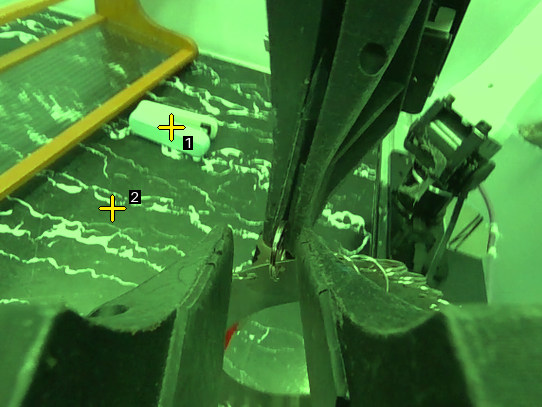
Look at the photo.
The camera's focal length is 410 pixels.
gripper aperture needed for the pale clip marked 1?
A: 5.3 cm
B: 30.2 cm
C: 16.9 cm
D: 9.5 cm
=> A
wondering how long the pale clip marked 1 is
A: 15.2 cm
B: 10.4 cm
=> B
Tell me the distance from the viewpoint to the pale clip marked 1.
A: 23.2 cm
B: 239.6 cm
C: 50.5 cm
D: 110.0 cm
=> C
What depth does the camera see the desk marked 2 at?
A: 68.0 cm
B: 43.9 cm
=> B
